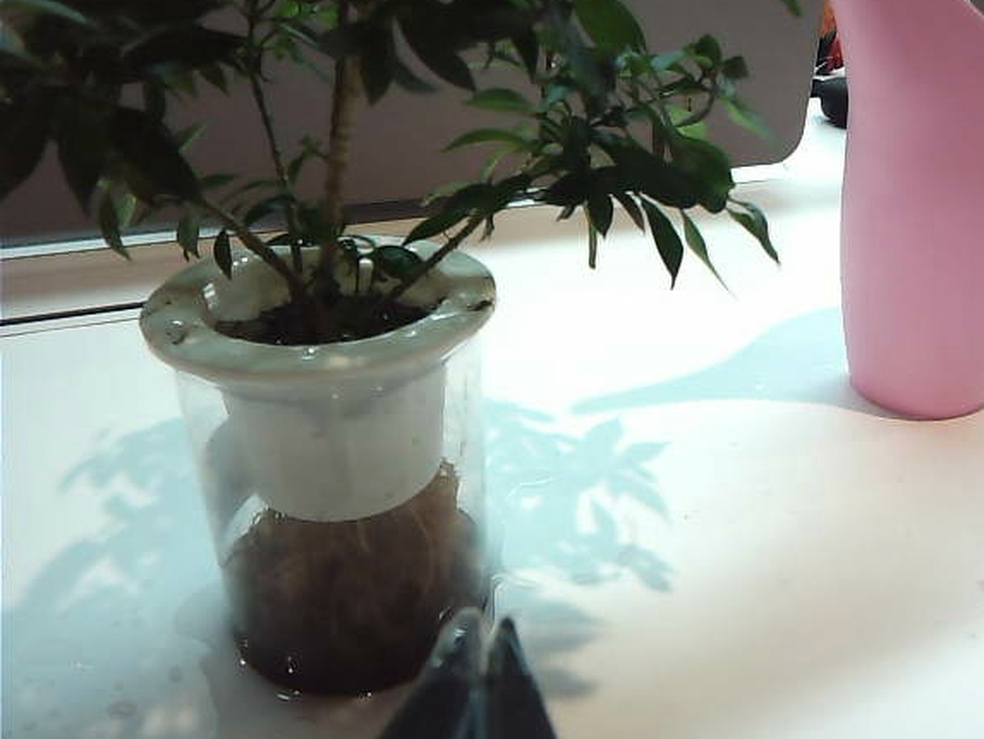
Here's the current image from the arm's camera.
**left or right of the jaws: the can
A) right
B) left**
A

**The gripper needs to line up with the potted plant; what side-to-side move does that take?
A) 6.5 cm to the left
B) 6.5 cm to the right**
A

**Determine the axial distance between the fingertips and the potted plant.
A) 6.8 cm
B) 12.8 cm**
B

